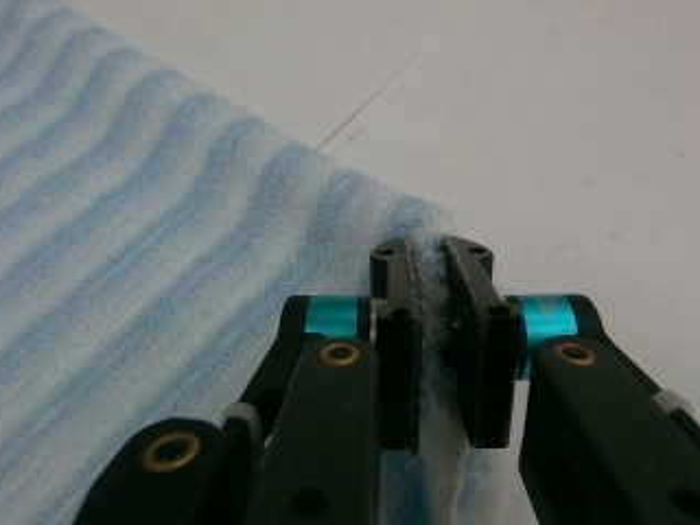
what depth is the towel @ x=79, y=272 at
[inches] 5.2
As seen in the photo, which lies farther from the camera: the surface at x=440, y=438 or the surface at x=289, y=141? surface at x=289, y=141
How much further away from here is the surface at x=585, y=283 than the surface at x=484, y=305 (inches)? 1.7
Relative to the camera, is the surface at x=462, y=451 nearer than the surface at x=250, y=167? Reply YES or NO. YES
distance camera the surface at x=355, y=337
[inches] 3.0
